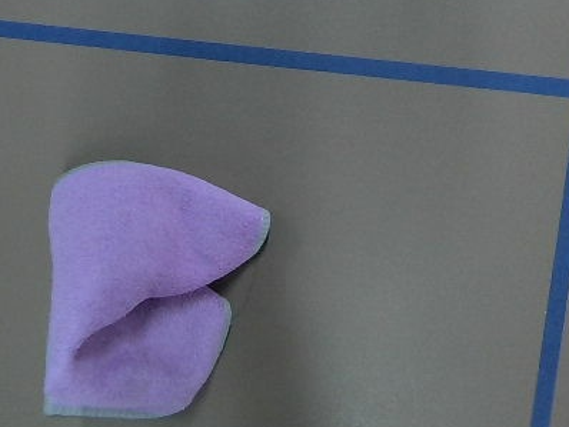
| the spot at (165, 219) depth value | 13.8 in. |
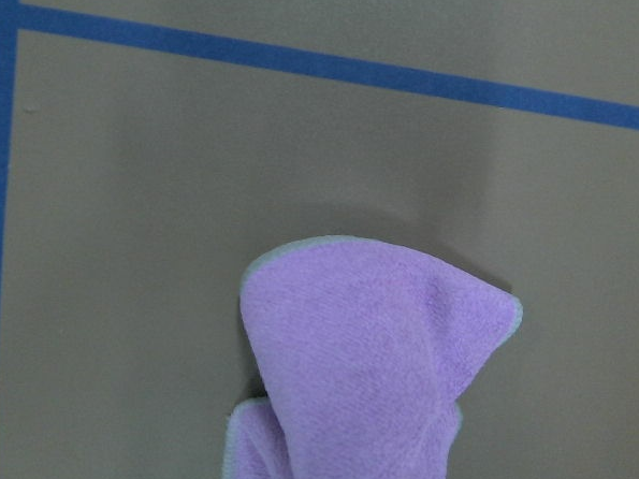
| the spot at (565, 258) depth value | 9.2 in. |
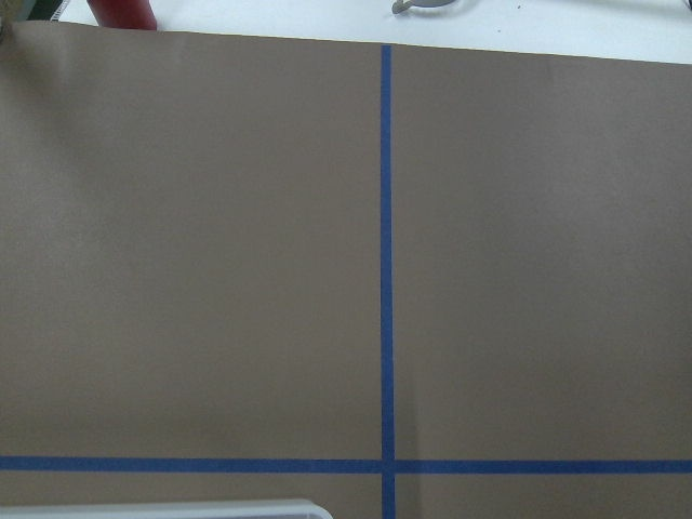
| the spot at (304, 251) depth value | 17.1 in. |
